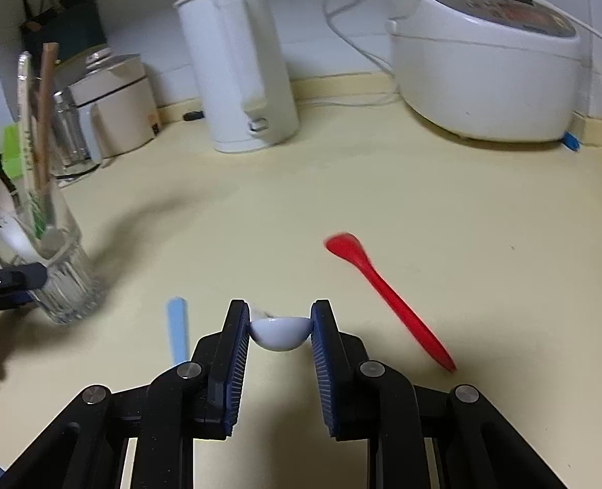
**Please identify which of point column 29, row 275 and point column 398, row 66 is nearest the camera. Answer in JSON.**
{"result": "point column 29, row 275"}

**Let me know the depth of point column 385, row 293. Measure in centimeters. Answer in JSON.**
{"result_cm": 19.8}

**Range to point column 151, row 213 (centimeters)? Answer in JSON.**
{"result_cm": 34.2}

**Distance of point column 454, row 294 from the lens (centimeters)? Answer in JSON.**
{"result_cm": 18.8}

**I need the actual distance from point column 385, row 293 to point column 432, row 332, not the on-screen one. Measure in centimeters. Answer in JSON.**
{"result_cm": 4.1}

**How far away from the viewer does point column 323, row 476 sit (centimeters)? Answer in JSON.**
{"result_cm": 11.8}

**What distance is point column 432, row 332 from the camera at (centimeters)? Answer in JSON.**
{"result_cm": 17.1}

